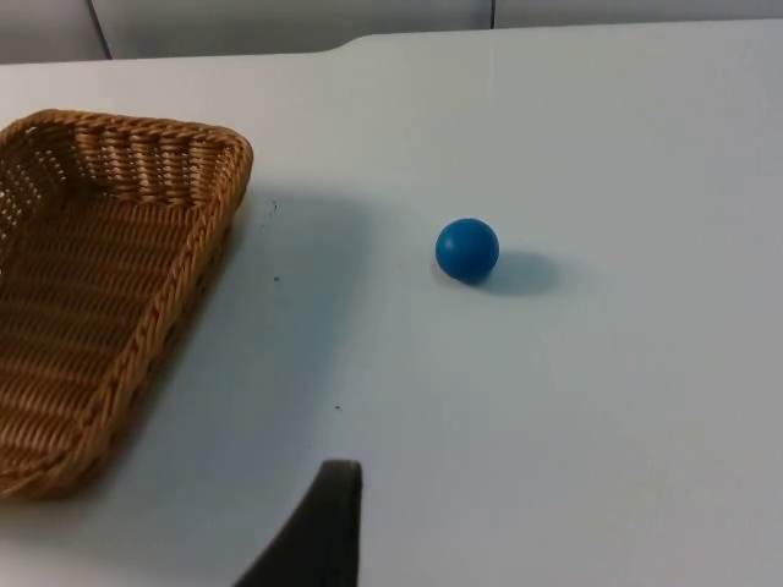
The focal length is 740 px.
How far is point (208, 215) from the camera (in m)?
0.51
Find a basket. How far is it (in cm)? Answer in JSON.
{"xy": [136, 140], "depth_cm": 55.7}
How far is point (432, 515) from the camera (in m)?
0.42
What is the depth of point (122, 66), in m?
0.75
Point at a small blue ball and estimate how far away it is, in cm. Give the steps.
Pixel: (467, 248)
Edges: (438, 235), (495, 263)
Span in the image = √((495 − 438)² + (263 − 235)²) = 64 px
Physical span ≈ 4.4 cm
Distance = focal length × physical span / span in the image = 740 × 4.4 / 64 = 50.9 cm
